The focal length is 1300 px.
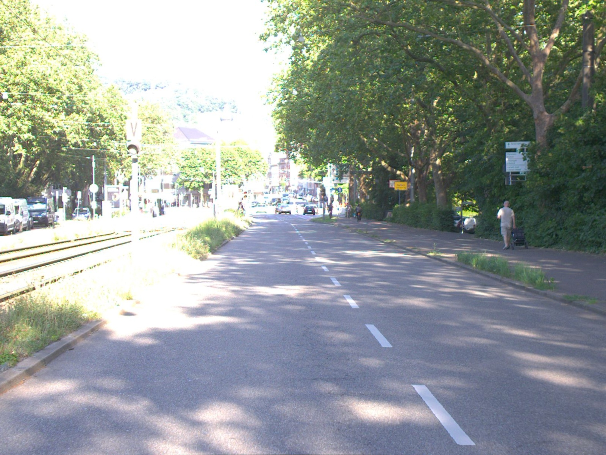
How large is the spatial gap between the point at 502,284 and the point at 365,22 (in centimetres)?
1952

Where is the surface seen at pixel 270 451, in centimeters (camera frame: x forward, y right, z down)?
(839, -21, 144)

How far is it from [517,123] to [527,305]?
34726 millimetres

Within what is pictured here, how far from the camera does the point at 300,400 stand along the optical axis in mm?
10639

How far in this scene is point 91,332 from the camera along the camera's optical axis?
50.8ft

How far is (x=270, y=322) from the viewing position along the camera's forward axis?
1798cm

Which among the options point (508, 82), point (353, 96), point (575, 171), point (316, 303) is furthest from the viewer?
point (353, 96)

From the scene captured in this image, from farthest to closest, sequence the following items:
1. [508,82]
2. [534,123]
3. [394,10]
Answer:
[508,82]
[534,123]
[394,10]

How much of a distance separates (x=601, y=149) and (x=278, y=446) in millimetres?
31749

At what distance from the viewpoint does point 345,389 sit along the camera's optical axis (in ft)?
37.4

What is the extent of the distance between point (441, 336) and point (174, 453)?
8.54 metres

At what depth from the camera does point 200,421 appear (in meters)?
9.56

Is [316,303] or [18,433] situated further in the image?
[316,303]

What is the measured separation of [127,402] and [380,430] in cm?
237

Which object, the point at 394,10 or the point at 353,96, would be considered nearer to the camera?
the point at 394,10

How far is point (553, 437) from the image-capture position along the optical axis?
905cm

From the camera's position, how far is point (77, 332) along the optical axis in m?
15.0

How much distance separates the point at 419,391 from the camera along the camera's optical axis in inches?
447

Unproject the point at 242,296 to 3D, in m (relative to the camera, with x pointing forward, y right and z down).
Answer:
(23.00, -1.07, 1.22)

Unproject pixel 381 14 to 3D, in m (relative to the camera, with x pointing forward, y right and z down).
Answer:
(46.01, 2.77, -7.48)

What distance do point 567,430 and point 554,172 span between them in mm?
35438

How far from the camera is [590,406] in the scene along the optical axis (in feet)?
35.0

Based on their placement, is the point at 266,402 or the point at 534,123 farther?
the point at 534,123
